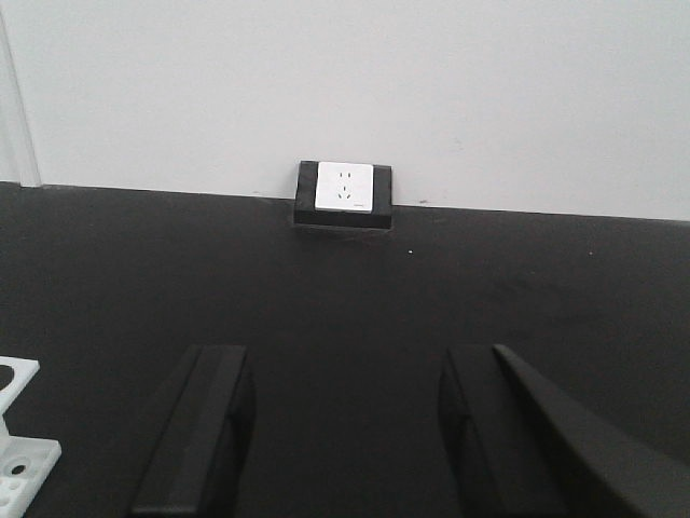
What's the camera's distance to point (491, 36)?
74.9 cm
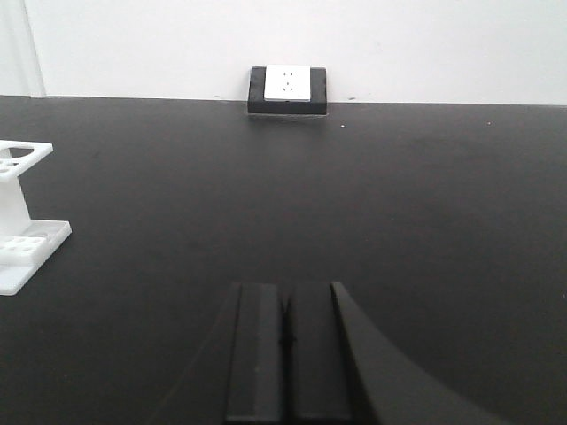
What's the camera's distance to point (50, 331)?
32.8 cm
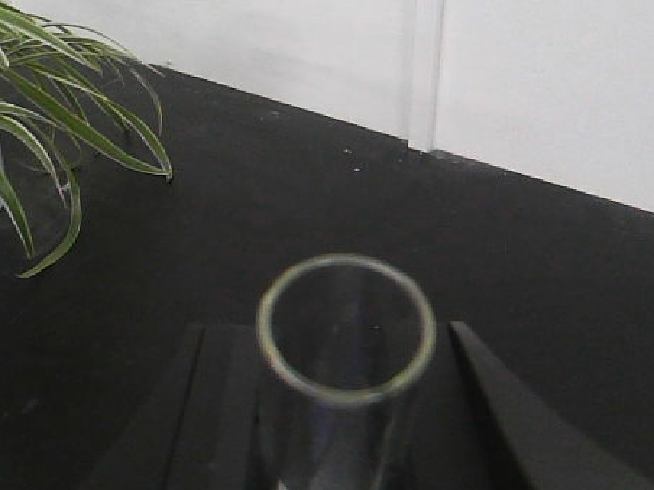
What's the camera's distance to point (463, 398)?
10.2 cm
